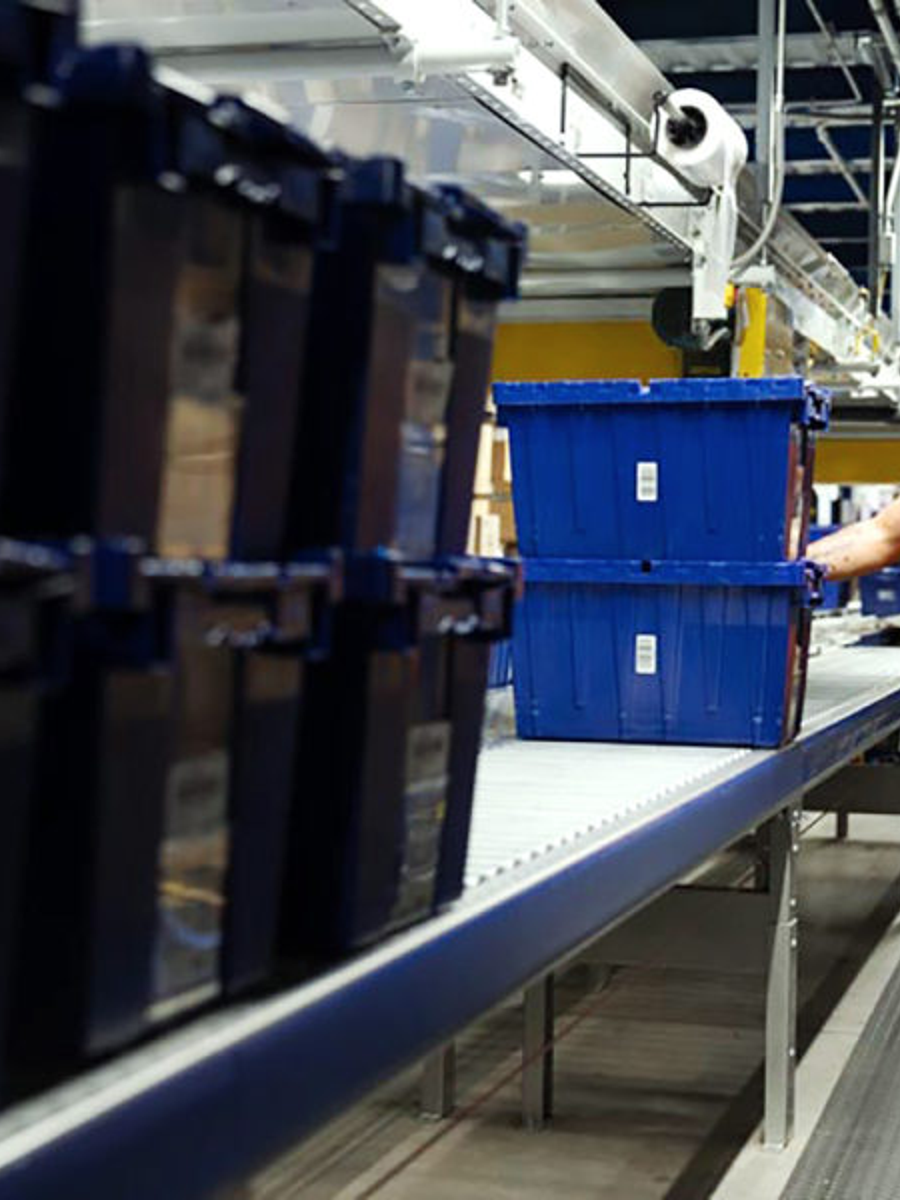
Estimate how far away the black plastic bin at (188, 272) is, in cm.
123.0
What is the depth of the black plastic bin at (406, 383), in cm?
159.9
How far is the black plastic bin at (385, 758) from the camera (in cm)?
164.8
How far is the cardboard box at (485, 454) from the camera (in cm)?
565.2
